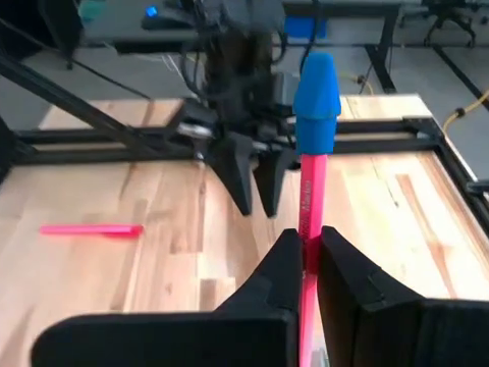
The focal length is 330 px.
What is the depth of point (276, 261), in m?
0.078
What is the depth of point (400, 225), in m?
0.480
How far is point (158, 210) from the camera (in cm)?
48.3
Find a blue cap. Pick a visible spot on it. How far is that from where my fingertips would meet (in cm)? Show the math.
Where the fingertips would meet: at (306, 239), depth: about 10.9 cm
Blue cap: at (316, 106), depth: about 8.9 cm
Ahead = object depth - fingertip depth = 8.9 - 10.9 = -2.0 cm
Right of the fingertips: about 0.1 cm
Down from the fingertips: about -3.9 cm
Straight-line distance = sqrt(ahead^2 + right^2 + down^2) = sqrt((-2.0)^2 + 0.1^2 + (-3.9)^2) = 4.4 cm
